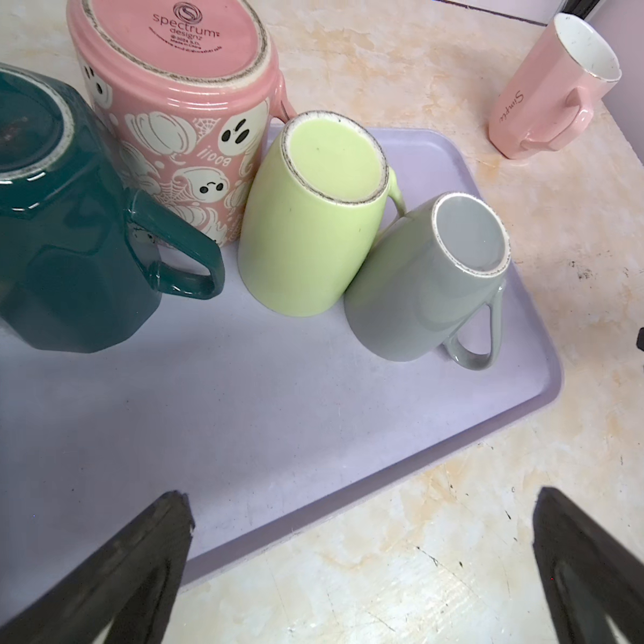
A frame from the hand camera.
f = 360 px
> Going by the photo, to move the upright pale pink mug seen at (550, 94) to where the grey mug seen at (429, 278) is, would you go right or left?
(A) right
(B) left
B
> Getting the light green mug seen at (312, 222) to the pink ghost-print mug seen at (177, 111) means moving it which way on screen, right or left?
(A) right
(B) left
B
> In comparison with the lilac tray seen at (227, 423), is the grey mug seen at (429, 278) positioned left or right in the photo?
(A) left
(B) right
B
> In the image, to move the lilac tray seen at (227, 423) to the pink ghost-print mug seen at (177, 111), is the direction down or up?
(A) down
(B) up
B
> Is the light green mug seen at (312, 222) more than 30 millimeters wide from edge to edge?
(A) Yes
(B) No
A
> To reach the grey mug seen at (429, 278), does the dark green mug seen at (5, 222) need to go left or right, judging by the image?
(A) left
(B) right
B
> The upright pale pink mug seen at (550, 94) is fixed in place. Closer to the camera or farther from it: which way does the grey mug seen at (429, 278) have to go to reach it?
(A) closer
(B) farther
B
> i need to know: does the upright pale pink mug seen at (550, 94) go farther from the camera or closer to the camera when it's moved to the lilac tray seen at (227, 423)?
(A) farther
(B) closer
B
